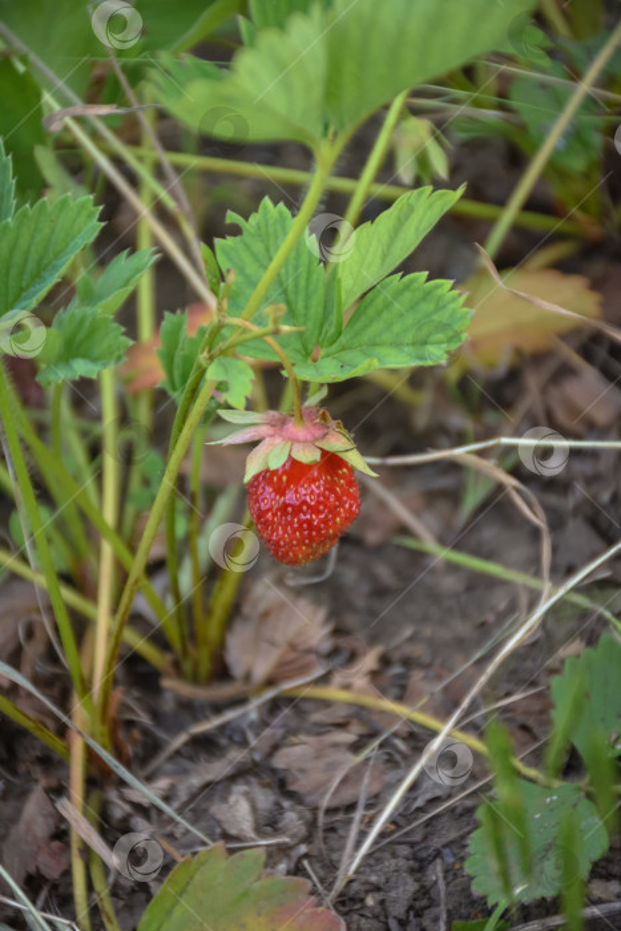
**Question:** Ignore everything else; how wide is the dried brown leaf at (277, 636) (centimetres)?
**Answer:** 2.2

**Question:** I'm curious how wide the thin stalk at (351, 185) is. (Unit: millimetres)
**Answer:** 3

